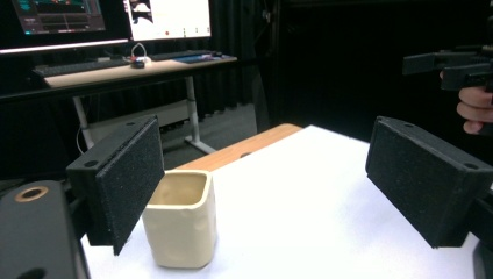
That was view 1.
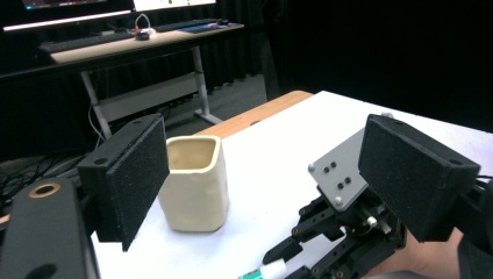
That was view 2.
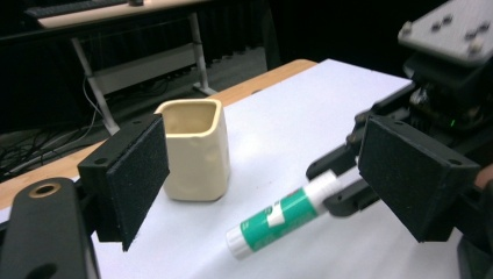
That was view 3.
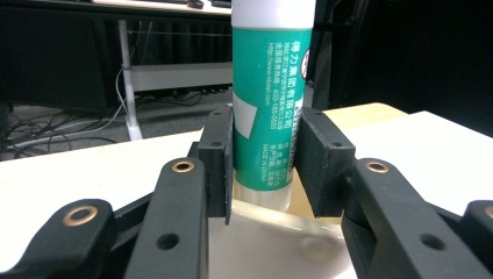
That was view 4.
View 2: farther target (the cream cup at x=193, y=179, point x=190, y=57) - Point x=190, y=57
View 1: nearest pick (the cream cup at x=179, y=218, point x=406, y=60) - The cream cup at x=179, y=218
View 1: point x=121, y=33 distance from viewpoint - 150 cm
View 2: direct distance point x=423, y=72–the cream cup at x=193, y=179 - 123 cm
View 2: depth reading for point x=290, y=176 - 43 cm
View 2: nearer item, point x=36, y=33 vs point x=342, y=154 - Point x=342, y=154
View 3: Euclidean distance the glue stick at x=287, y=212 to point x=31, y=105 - 189 cm
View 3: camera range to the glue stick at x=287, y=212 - 18 cm
